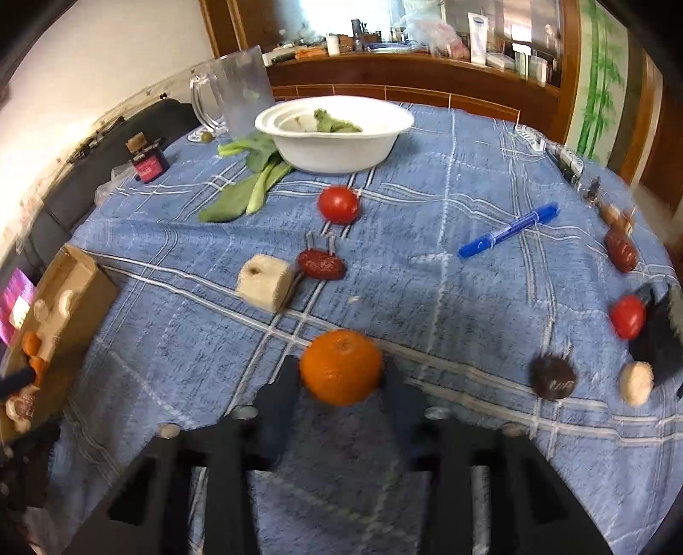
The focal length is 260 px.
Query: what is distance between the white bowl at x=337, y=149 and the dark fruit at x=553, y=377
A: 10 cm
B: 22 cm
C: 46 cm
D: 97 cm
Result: B
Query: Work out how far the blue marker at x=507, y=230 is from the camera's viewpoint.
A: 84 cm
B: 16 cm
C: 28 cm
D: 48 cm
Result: B
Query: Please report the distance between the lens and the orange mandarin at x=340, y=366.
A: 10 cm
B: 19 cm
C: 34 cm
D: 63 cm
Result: A
